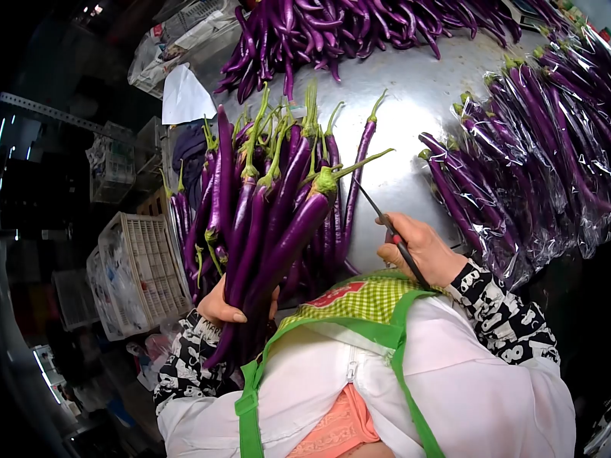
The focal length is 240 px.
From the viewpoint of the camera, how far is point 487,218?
1.145 feet

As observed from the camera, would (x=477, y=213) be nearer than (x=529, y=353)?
No

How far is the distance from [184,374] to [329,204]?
357 millimetres

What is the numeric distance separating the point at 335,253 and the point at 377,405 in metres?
0.357

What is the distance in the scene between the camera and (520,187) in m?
0.306

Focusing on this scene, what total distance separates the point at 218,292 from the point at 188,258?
8.29 inches

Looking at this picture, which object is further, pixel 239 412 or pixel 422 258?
pixel 422 258

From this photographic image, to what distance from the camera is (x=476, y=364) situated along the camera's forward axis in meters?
0.129

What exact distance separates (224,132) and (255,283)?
25.8cm

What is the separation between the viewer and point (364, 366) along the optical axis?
0.574 feet

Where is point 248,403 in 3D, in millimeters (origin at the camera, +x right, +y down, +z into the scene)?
(-63, 172, 181)

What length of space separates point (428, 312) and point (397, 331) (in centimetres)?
8.0

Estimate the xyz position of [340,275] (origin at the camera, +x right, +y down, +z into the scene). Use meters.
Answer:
(0.074, 0.100, 0.496)

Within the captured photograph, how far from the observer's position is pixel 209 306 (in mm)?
307

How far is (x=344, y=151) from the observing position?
0.551 meters

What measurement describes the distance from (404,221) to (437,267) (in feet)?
0.255

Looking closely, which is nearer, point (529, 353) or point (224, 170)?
point (529, 353)

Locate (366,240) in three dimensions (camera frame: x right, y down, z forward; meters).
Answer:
(0.141, 0.027, 0.533)

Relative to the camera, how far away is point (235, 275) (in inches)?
12.23

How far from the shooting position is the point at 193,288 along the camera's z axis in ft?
2.121

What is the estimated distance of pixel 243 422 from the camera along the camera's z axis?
0.162m
